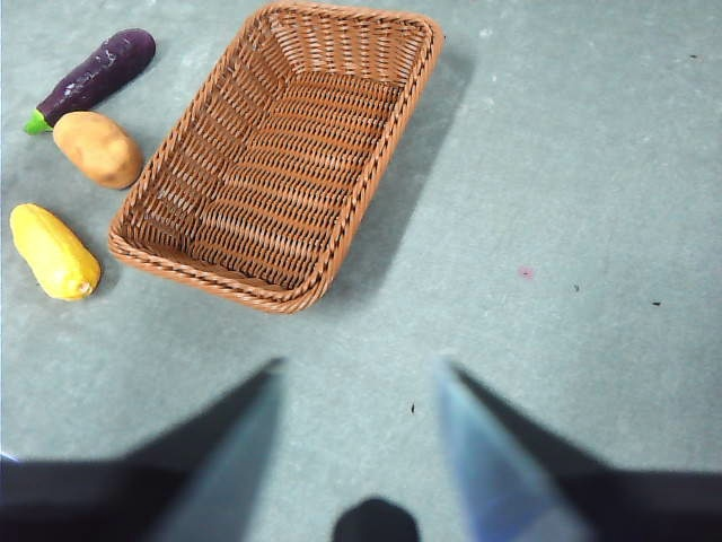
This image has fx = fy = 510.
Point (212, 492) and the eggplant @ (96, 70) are 57.0 cm apart.
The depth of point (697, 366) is 33.6 cm.
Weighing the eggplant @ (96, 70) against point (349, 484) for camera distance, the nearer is point (349, 484).
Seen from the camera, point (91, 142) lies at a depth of 45.3 cm.
